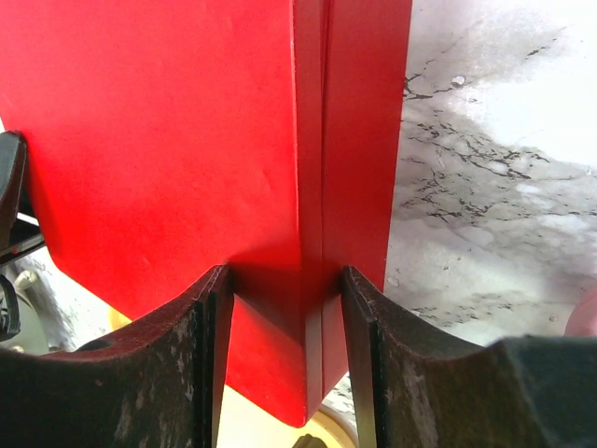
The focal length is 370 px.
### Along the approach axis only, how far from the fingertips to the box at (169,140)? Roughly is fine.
0.03 m.

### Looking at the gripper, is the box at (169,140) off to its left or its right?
Left.

